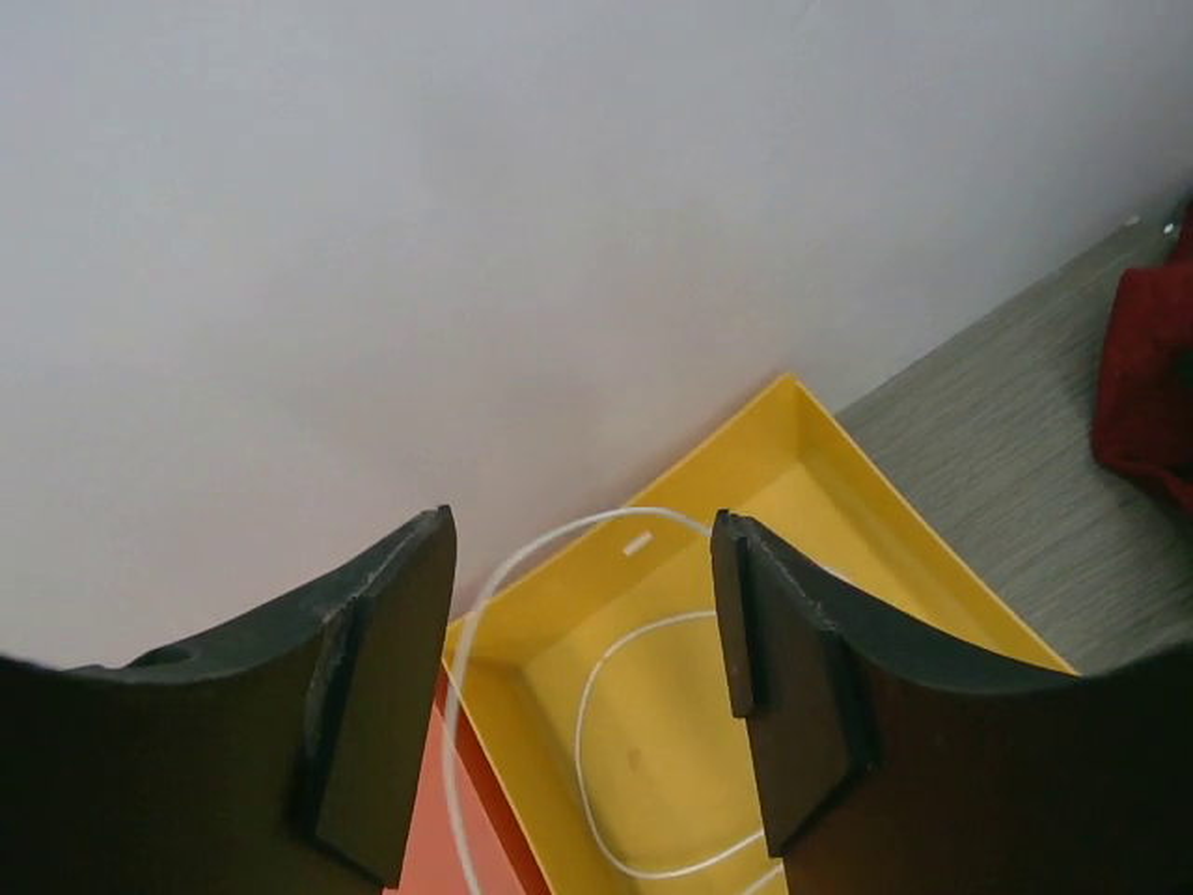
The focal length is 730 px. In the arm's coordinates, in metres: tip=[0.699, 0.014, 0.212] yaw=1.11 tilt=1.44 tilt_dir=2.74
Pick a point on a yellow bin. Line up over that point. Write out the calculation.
Yellow bin: at (668, 774)
Spot straight below the gripper: (770, 710)
Gap right in the picture ≈ -0.043 m
Gap up in the picture ≈ -0.023 m
Picture right, in the arm's axes = (cos(yaw), sin(yaw)) = (cos(1.11), sin(1.11)) = (0.445, 0.896)
Picture up, in the arm's axes = (-sin(yaw), cos(yaw)) = (-0.896, 0.445)
Move = gap right · picture right + gap up · picture up = -0.043 · (0.445, 0.896) + (-0.023) · (-0.896, 0.445) = (0.001, -0.049) m
New position = tip + move = (0.699, 0.014) + (0.001, -0.049) = (0.700, -0.035) m
Length of the move = √(0.001² + (-0.049)²) = 0.049 m
Lined up before moving (within 0.02 m)? 0.049 ≥ 0.02, so no
